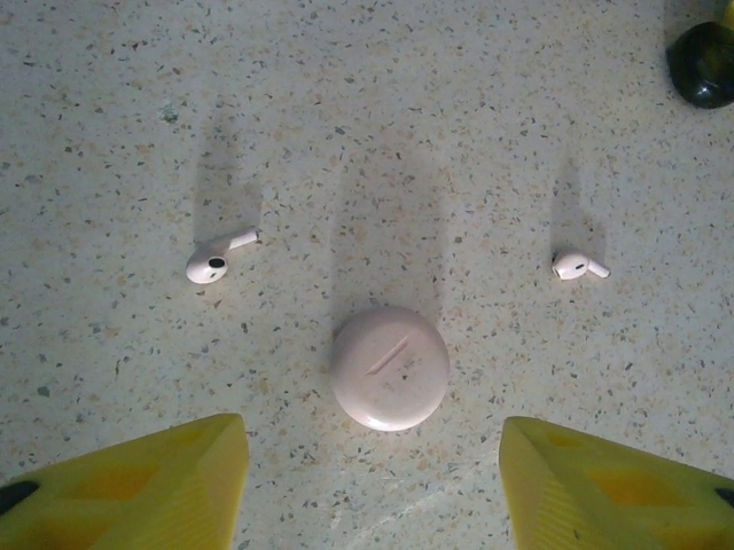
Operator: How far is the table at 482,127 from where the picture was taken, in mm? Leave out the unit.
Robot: 223
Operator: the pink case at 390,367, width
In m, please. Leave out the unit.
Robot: 0.047
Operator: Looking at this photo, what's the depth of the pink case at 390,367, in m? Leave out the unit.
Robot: 0.172
